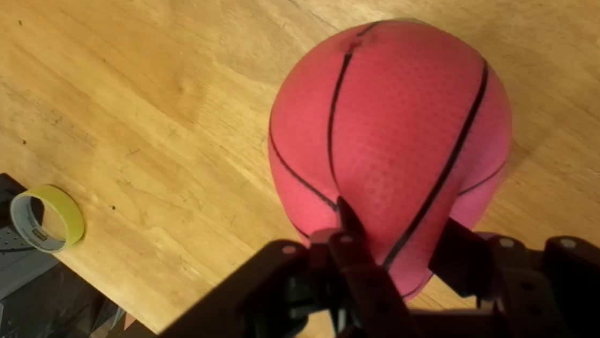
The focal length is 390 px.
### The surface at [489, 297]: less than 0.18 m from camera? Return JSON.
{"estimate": true}

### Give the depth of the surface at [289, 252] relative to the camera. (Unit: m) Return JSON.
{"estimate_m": 0.118}

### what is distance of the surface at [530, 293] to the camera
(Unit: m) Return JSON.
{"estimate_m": 0.092}

